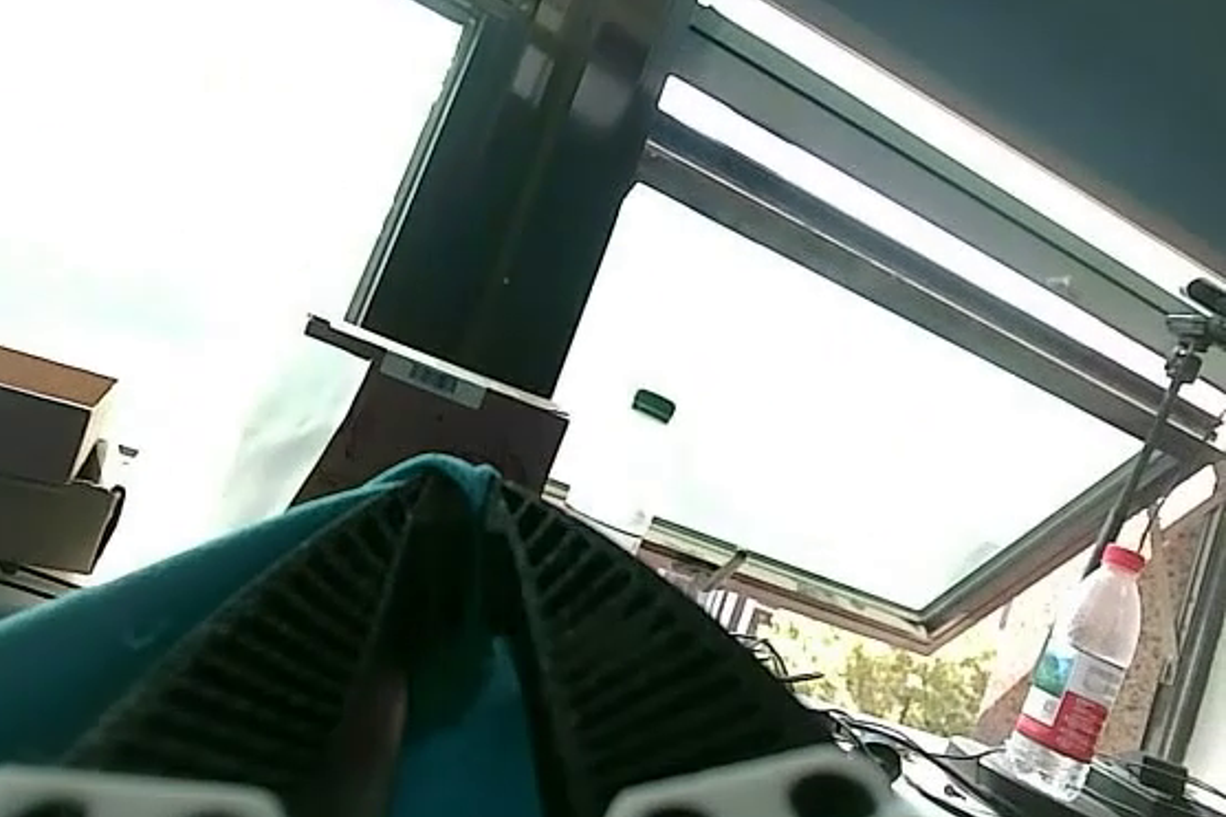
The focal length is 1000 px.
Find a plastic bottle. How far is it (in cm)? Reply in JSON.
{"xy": [1077, 679], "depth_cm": 83.1}
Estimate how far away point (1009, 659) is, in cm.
135.3
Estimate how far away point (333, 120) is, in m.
0.89
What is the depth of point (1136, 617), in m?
0.84
